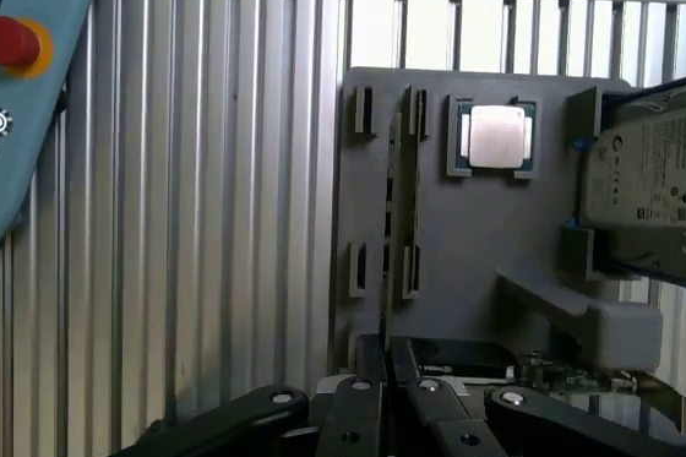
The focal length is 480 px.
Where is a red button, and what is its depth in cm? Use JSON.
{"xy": [7, 42], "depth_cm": 28.3}
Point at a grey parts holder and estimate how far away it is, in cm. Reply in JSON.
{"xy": [429, 228], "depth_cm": 34.6}
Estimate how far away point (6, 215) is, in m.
0.313
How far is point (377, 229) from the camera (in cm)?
34.6
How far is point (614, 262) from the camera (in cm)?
30.2
